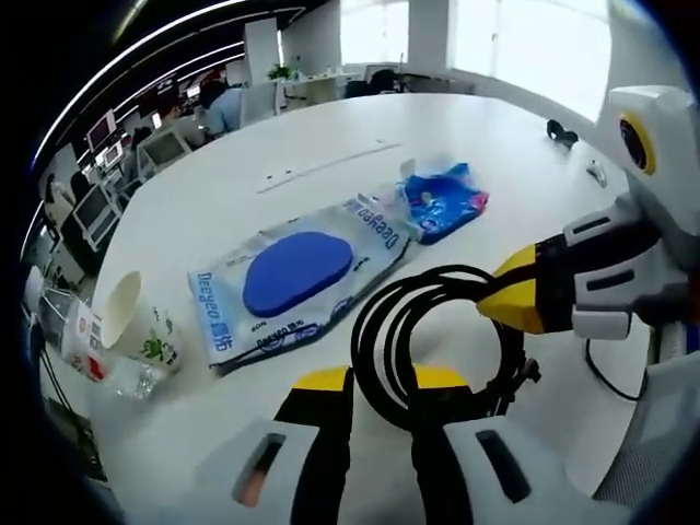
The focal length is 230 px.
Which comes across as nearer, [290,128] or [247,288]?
[247,288]

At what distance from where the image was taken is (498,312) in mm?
118

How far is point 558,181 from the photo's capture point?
36.4 centimetres

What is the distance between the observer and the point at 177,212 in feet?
1.03

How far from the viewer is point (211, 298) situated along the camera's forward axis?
0.583 feet

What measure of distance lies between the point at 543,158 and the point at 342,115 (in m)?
0.59

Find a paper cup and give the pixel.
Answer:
(137, 328)

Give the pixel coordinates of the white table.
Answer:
(273, 132)

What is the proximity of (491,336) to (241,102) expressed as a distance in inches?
76.96

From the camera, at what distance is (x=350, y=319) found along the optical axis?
0.19 meters

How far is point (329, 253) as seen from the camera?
215 millimetres

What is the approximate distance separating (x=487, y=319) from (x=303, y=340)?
157 mm

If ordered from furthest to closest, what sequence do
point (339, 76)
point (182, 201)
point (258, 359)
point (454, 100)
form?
point (339, 76) → point (454, 100) → point (182, 201) → point (258, 359)

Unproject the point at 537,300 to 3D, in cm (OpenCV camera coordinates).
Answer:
(8.2, 1.5, 9.4)

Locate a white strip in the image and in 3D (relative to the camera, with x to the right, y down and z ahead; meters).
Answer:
(323, 170), at (-0.082, -0.164, 0.350)

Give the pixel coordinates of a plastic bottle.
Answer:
(93, 356)

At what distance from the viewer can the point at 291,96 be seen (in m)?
3.75

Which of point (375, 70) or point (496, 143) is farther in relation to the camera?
point (375, 70)

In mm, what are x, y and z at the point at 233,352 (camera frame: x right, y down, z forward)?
(-112, 66, 153)

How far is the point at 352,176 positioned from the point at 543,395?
0.36 m

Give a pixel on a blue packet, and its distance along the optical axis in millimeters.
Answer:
(443, 202), 264 millimeters

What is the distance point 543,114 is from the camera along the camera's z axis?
136.7cm
